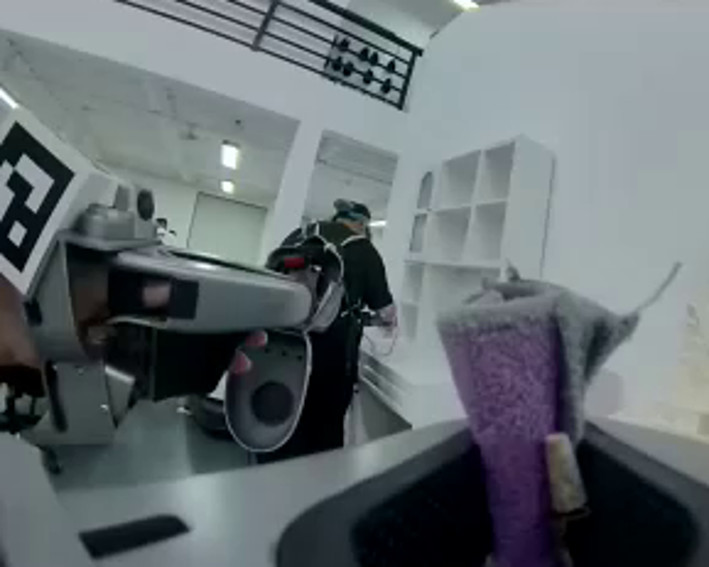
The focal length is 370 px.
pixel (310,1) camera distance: 346cm
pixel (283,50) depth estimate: 345cm
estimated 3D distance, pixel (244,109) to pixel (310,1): 133cm
